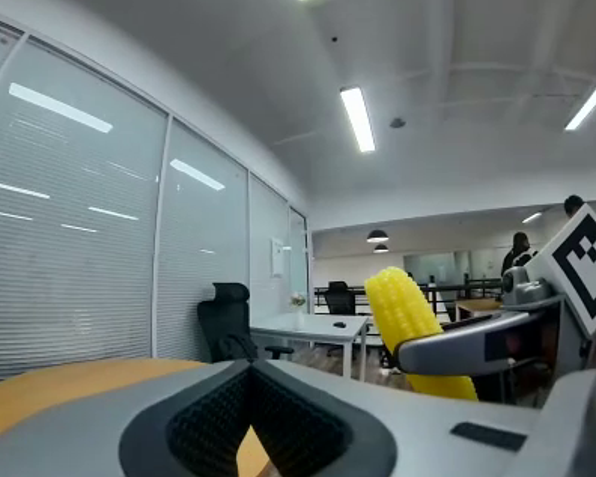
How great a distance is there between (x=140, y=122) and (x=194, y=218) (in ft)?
2.531

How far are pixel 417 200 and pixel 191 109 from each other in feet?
11.983

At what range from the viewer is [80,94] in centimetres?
76.5

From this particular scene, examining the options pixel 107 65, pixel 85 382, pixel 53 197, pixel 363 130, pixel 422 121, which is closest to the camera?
pixel 85 382

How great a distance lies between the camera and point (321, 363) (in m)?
2.960

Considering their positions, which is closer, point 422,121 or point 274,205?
point 274,205

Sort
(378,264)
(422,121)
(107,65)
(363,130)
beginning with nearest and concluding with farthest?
(107,65) → (363,130) → (422,121) → (378,264)

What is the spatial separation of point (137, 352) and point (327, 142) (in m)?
3.848

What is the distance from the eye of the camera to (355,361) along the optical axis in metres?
2.890

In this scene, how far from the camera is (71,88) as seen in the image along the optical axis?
71.0 centimetres

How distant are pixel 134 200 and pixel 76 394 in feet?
3.396

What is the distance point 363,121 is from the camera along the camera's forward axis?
2436 millimetres

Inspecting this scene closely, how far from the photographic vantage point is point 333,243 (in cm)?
645.0

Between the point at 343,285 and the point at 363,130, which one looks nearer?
the point at 363,130

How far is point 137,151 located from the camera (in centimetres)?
113.0

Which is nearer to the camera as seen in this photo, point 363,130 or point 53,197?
point 53,197

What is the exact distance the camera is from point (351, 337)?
1589mm

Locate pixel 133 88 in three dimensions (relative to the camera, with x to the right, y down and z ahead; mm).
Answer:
(-1017, -1020, 1085)

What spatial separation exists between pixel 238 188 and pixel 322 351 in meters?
2.893

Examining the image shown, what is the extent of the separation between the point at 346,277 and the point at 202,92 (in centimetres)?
585.4

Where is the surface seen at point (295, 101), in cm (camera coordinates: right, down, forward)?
(2.8, -190.0, 293.8)

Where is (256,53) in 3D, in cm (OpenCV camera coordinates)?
(-37.0, -210.2, 215.6)

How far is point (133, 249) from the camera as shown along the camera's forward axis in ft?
3.453
